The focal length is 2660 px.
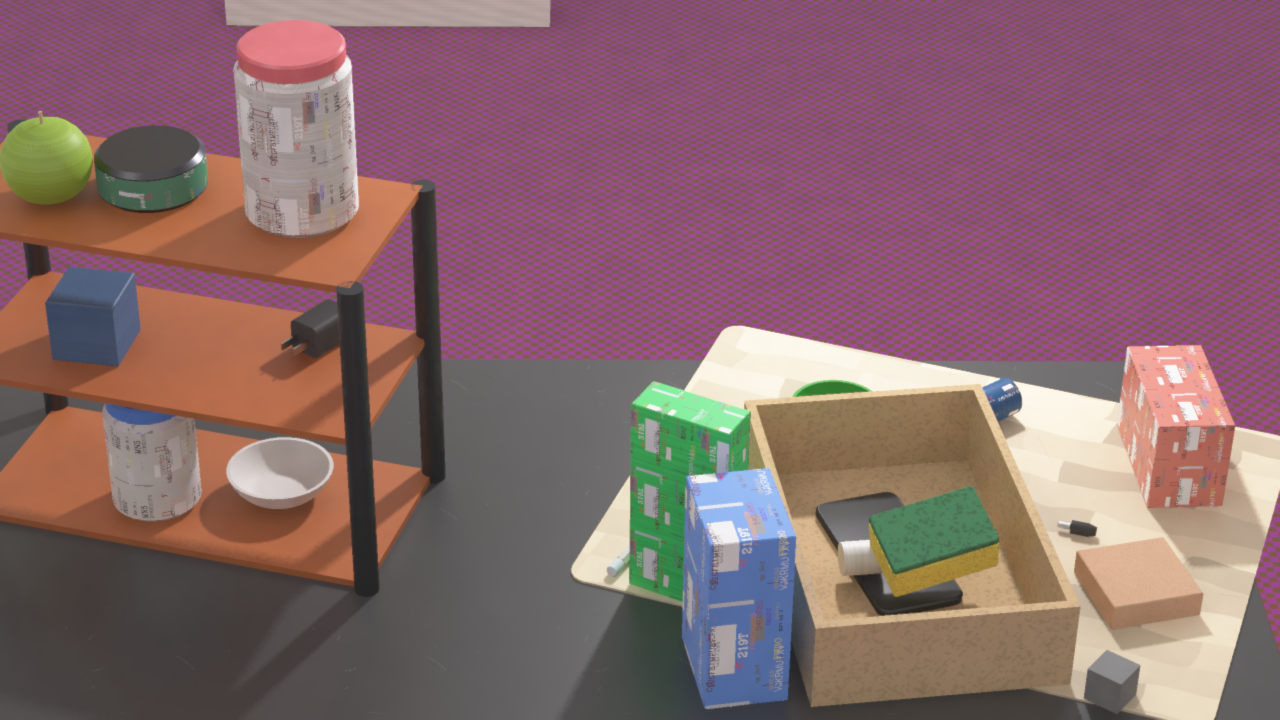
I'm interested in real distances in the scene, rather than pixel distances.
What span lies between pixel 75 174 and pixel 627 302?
6.745ft

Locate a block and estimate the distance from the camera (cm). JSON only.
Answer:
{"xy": [93, 316], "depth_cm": 208.3}

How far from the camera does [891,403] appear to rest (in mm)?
2207

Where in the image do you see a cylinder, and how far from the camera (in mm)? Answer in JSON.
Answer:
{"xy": [857, 558], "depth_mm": 2086}

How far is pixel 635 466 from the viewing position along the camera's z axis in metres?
2.04

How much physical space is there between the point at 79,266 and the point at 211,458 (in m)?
1.95

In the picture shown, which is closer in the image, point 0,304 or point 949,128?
point 0,304

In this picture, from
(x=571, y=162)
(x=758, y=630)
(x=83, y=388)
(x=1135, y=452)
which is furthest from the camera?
(x=571, y=162)

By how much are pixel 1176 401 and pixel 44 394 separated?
0.96 m

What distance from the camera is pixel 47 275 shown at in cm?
222.1

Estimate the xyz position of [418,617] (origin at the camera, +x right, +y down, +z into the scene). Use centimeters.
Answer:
(-17.3, 20.1, 207.4)

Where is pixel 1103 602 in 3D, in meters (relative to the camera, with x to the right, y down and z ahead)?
(0.362, 0.189, 2.075)

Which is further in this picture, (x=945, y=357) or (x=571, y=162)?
(x=571, y=162)

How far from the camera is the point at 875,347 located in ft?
12.92

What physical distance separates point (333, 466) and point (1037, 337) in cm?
193.4

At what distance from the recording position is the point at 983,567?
6.769 ft

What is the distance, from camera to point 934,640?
196.9 cm

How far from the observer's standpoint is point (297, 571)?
211.3 cm

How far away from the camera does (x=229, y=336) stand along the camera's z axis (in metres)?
2.15
